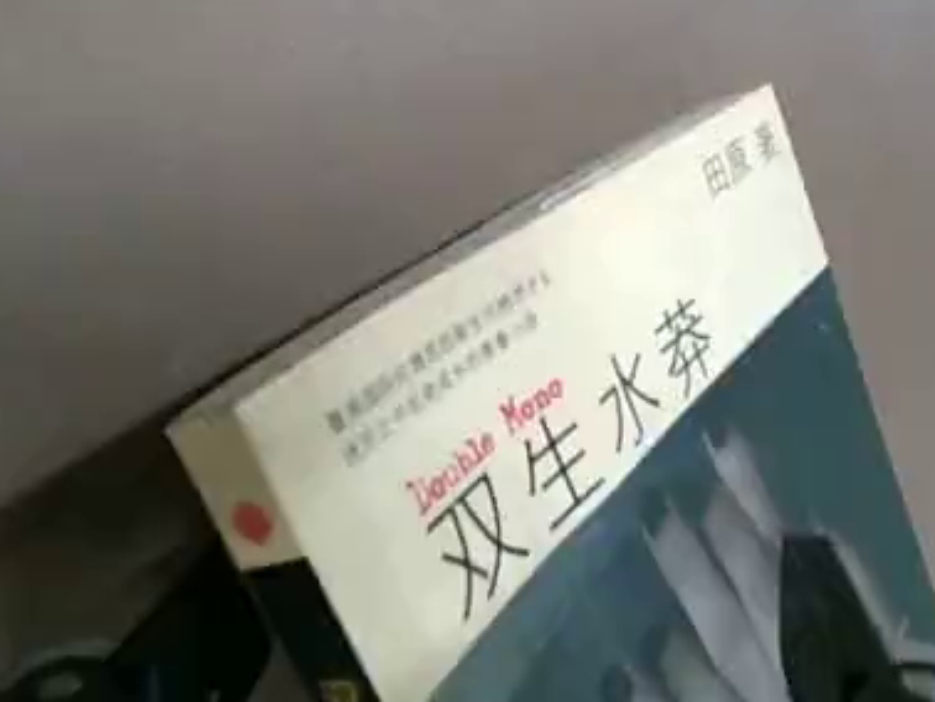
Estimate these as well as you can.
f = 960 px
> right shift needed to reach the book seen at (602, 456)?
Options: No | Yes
Yes
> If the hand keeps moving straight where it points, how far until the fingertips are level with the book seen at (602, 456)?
1.5 cm
